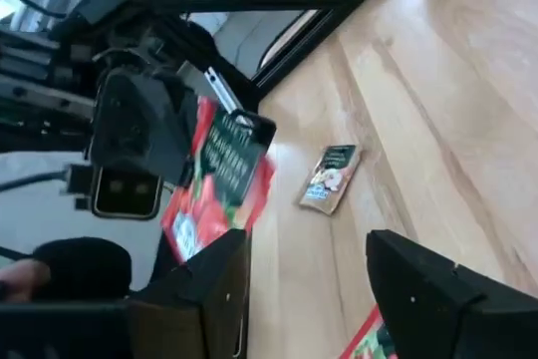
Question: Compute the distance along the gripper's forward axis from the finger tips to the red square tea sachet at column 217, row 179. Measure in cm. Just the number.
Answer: 3.1

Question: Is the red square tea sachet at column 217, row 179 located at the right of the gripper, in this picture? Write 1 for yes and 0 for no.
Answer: 0

